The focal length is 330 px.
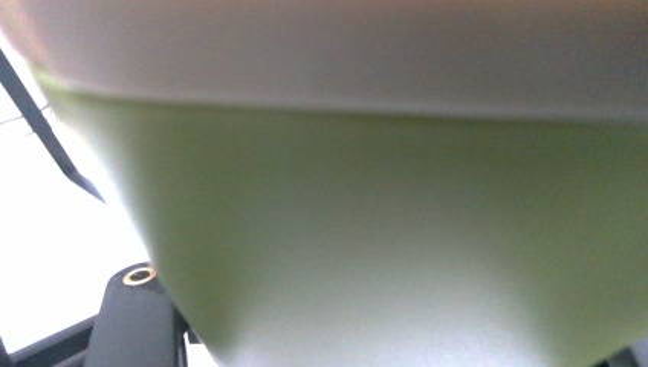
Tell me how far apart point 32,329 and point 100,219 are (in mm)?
89

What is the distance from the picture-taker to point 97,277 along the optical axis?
0.761 feet

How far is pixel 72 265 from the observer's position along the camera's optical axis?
0.781 feet

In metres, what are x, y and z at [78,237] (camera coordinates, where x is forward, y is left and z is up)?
(0.255, 0.190, -0.042)

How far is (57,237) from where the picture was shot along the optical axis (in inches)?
10.01

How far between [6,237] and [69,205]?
44 millimetres

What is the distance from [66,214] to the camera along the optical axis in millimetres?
270

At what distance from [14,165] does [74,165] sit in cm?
6.2

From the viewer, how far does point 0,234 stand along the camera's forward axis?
0.832 ft

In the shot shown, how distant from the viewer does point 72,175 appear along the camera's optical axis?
0.301m

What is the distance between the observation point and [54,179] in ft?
0.976

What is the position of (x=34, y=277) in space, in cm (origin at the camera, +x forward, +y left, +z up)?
(23.0, 20.2, -6.5)

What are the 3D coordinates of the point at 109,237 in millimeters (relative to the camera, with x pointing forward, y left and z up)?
(257, 167, -42)

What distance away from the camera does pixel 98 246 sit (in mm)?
250

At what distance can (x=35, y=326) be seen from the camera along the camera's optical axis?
207 millimetres
